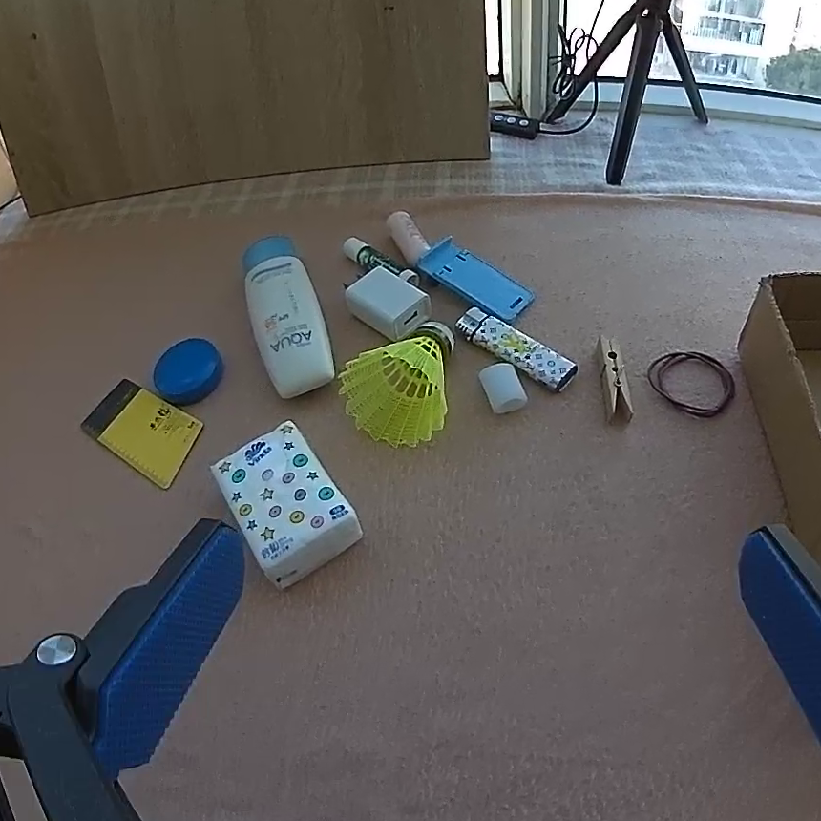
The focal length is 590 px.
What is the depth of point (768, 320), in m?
0.305
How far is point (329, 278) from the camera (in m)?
0.423
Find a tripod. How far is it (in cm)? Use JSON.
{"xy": [653, 23], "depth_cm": 44.9}
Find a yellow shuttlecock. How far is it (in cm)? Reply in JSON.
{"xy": [392, 385], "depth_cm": 30.9}
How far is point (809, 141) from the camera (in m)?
0.579
